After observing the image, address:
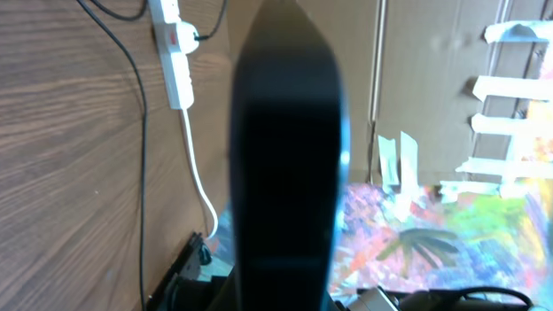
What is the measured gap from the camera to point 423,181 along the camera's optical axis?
96.1cm

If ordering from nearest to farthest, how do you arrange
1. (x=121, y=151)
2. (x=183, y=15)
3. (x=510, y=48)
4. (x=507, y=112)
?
(x=121, y=151) < (x=183, y=15) < (x=510, y=48) < (x=507, y=112)

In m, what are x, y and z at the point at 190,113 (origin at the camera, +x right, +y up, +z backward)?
(-0.185, 0.090, -0.623)

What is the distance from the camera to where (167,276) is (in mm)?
538

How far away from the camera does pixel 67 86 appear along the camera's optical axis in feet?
1.07

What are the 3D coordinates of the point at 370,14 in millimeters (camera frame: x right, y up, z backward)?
(262, 391, -795)

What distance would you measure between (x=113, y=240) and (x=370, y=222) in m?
0.87

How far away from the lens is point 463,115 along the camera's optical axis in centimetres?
86.1

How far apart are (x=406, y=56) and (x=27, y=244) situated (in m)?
0.90

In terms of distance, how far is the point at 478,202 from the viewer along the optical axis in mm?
963

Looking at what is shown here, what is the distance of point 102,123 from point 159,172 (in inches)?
6.05

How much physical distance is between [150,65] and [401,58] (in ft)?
2.23

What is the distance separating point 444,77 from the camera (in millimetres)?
829

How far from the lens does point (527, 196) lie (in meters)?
0.93

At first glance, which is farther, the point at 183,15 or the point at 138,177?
the point at 183,15

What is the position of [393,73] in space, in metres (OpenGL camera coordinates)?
(0.346, 0.243, -0.844)

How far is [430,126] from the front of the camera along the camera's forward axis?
0.89 m

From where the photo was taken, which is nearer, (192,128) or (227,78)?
(192,128)

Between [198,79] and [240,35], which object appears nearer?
[198,79]

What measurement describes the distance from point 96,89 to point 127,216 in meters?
0.19

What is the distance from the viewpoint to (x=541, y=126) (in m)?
0.84

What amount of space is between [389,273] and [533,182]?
22.52 inches

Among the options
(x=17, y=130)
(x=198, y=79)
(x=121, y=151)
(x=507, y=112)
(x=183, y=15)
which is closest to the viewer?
(x=17, y=130)
